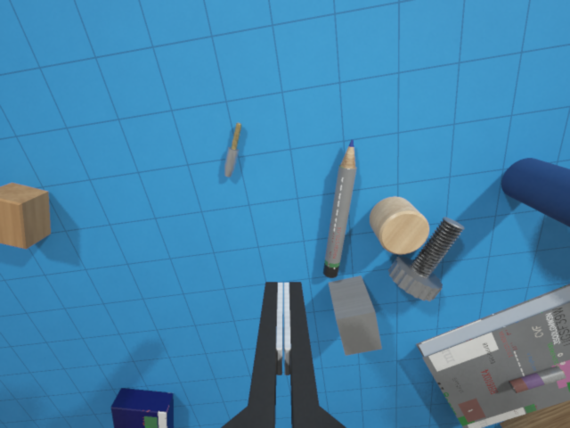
> I want to know how far the surface at (x=411, y=283) is from the marker at (x=340, y=212).
roughly 73 mm
> What's the camera depth reading for the bolt at (x=426, y=262)?
I'd estimate 215 mm.
> What's the camera's distance to the battery at (x=537, y=379)?
I'd estimate 268 mm.
> how far the surface at (x=500, y=367) from the battery at (x=537, y=379)
They're about 32 mm apart.
> Where along the depth axis is the plug at (x=232, y=152), counting from the camera?
Roughly 200 mm from the viewpoint.
> What's the z-distance of the box at (x=142, y=409) from the camera?
Approximately 294 mm.
> Say the depth of the cylinder at (x=398, y=226).
Looks like 198 mm.
> Find the difference in distance from the camera, the surface at (x=500, y=367) versus the surface at (x=411, y=283).
by 62 mm
